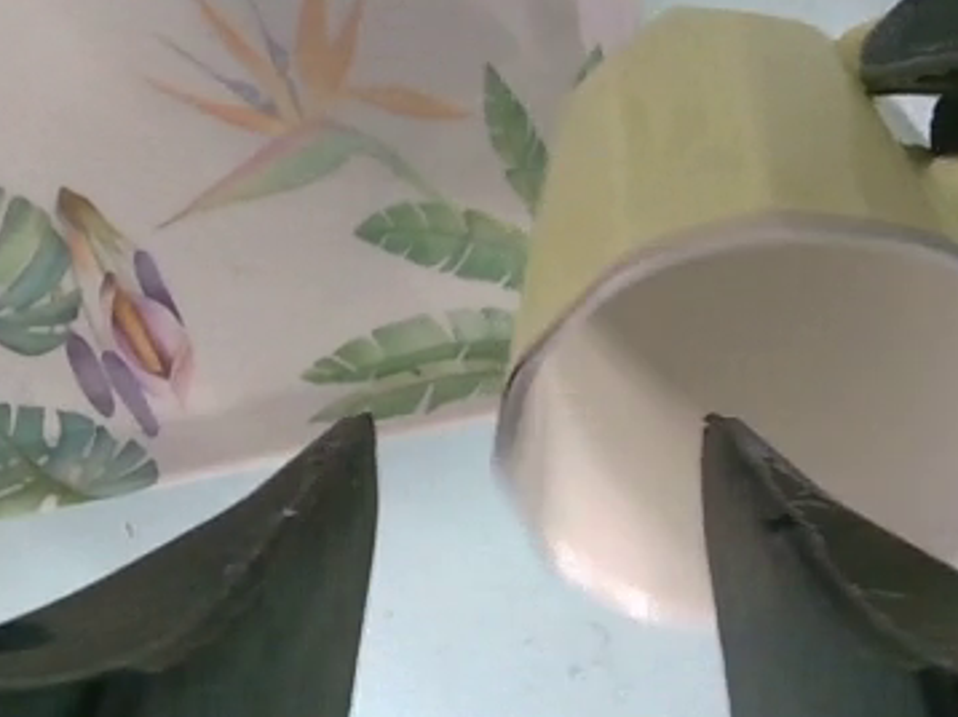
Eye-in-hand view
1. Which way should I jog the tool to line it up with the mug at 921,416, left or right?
Horizontally, the mug at 921,416 is offset from the gripper to the right.
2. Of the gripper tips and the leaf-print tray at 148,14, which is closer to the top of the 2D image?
The leaf-print tray at 148,14 is closer to the top edge than the gripper tips.
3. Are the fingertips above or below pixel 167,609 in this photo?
In the photo, the fingertips are above pixel 167,609.
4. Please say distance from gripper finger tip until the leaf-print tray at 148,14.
The Euclidean distance from the gripper fingertips to the leaf-print tray at 148,14 is 16.5 cm.
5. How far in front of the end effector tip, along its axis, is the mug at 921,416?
Depth-wise, along the approach, the mug at 921,416 lies in front of the fingers by 1.8 cm.
